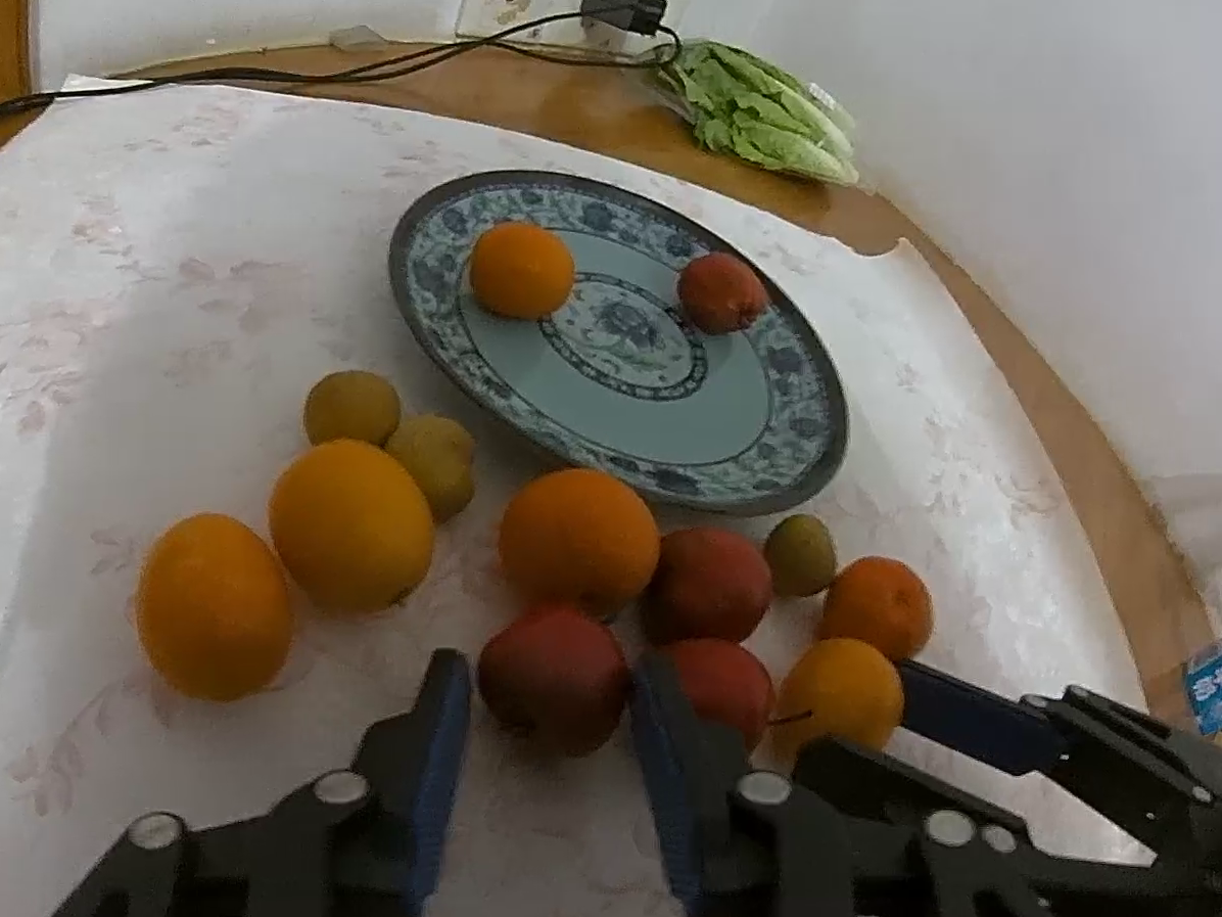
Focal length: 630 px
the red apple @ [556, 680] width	2.9cm.
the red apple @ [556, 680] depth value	11.5cm.
